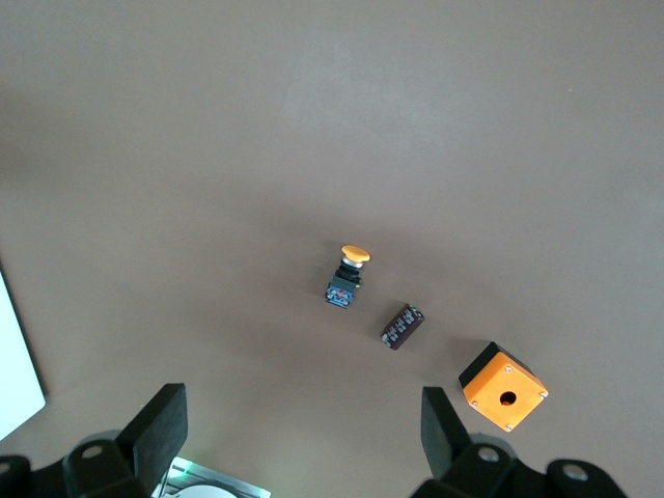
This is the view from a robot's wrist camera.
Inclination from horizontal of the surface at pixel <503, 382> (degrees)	4°
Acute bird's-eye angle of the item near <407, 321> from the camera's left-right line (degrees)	50°
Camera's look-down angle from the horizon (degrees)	76°
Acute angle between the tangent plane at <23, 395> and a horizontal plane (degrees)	89°
